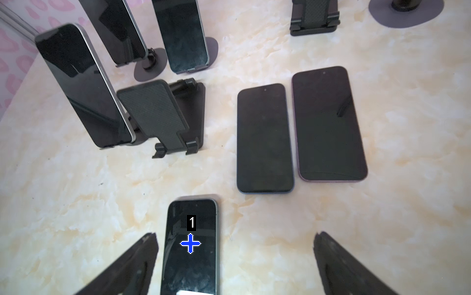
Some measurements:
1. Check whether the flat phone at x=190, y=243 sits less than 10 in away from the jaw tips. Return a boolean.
True
